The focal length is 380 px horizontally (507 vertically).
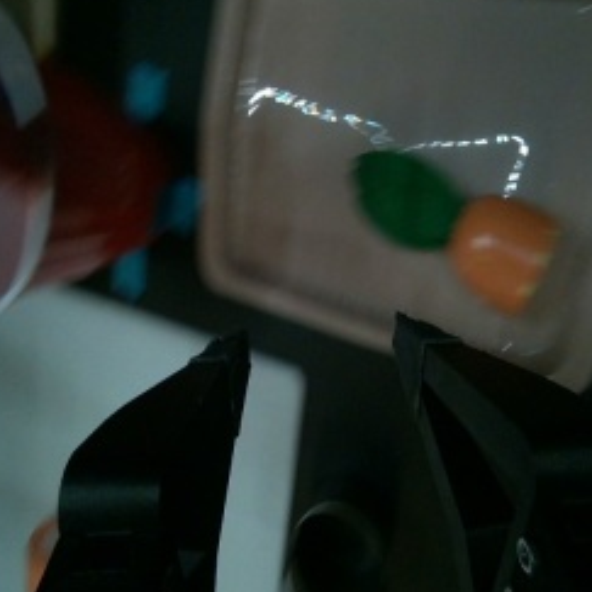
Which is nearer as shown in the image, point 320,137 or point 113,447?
point 113,447

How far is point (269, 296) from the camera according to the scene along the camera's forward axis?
29.1cm

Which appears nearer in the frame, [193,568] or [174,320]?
[193,568]

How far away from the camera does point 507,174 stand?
0.230m

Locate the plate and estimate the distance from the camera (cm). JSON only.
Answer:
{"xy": [308, 130], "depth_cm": 27.3}

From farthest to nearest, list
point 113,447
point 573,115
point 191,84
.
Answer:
1. point 191,84
2. point 573,115
3. point 113,447

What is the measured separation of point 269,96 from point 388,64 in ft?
0.286

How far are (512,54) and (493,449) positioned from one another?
8.31 inches

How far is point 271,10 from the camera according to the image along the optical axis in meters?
0.274

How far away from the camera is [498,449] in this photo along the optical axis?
3.17 inches

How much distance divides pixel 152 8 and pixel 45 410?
12.47 inches

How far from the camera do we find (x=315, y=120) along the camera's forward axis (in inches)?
10.62

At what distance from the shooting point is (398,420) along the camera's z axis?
0.279 meters

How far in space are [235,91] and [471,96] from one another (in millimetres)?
162

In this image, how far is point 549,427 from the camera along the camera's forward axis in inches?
2.88

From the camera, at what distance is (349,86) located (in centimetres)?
25.8

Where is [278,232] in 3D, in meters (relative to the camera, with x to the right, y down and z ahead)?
(-0.013, -0.036, 0.289)

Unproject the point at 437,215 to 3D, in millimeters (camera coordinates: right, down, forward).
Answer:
(91, -39, 243)
